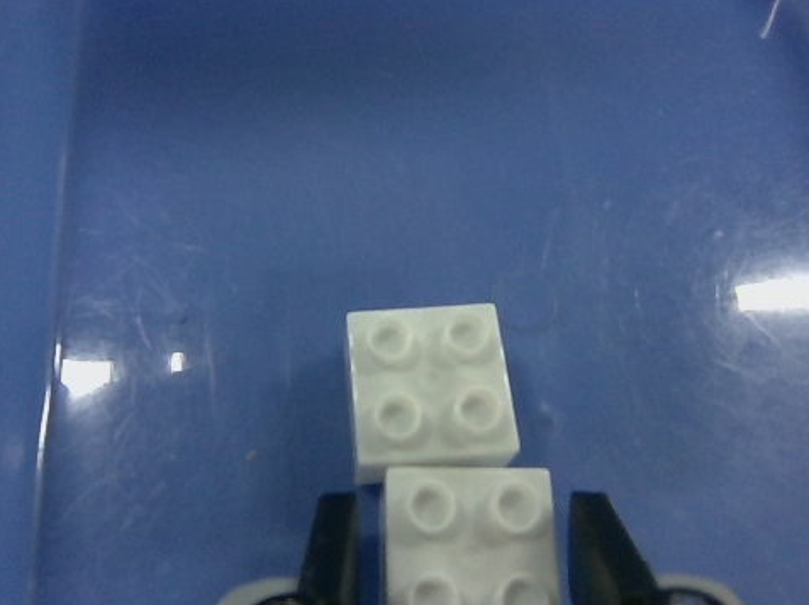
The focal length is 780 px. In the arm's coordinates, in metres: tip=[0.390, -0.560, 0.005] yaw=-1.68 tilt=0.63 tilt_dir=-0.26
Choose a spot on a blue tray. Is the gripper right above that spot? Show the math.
Blue tray: pixel (370, 105)
Where the gripper would land: (465, 545)
Error right in the picture ~ -0.020 m
Error up in the picture ~ 0.113 m
Picture right, in the arm's axes = (cos(yaw), sin(yaw)) = (cos(-1.68), sin(-1.68)) = (-0.109, -0.994)
Picture up, in the arm's axes = (-sin(yaw), cos(yaw)) = (0.994, -0.109)
Move = error right * picture right + error up * picture up = -0.020 * (-0.109, -0.994) + 0.113 * (0.994, -0.109) = (0.115, 0.008) m
New position = tip + move = (0.390, -0.560) + (0.115, 0.008) = (0.505, -0.552) m
Distance to move = sqrt(0.115**2 + 0.008**2) = 0.115 m
Lined up (within 0.02 m)? 0.115 >= 0.02, so no
